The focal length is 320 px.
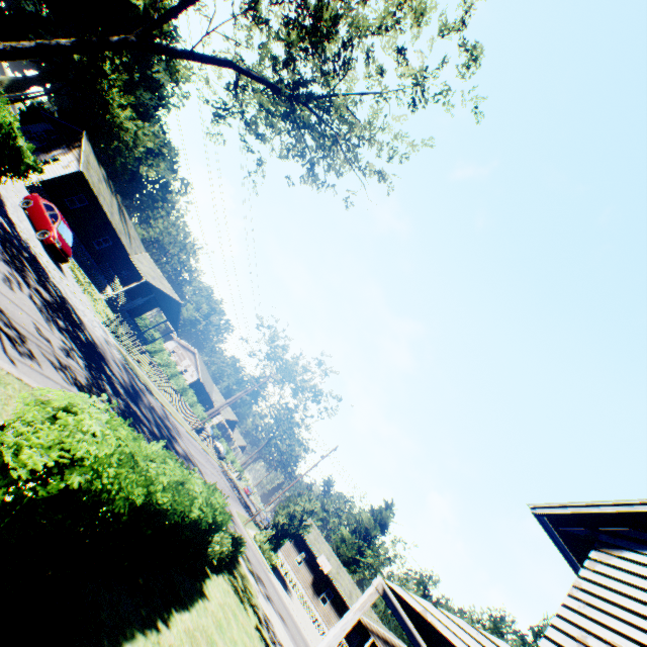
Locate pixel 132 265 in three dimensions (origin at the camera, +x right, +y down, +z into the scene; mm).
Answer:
(-22587, -6890, 38344)

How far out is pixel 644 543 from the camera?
21.0 feet

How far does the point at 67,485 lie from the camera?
322cm

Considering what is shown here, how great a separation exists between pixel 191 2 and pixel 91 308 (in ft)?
60.1

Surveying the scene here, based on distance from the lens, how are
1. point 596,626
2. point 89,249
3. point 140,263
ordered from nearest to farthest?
point 596,626 < point 89,249 < point 140,263

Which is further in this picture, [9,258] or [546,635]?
[9,258]

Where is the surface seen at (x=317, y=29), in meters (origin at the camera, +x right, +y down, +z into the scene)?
(-0.24, -12.90, 14.21)

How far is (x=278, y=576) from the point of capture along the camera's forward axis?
3356 cm

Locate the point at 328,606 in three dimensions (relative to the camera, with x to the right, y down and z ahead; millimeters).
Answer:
(550, 34146, 39094)

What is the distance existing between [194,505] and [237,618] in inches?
337

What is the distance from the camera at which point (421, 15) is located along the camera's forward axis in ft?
45.9

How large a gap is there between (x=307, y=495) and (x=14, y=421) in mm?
35298

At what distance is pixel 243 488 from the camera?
72250mm

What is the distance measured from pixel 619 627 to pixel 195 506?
25.4 feet

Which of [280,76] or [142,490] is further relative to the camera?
[280,76]

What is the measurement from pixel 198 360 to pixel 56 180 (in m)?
37.3

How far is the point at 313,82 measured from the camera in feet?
57.9

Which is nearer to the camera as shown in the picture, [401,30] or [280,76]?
[401,30]

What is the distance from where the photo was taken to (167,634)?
6438 mm

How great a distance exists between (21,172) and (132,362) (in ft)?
47.4

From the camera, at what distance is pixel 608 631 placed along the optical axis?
552 centimetres

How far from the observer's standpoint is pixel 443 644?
7789mm

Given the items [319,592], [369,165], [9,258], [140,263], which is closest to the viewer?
[9,258]
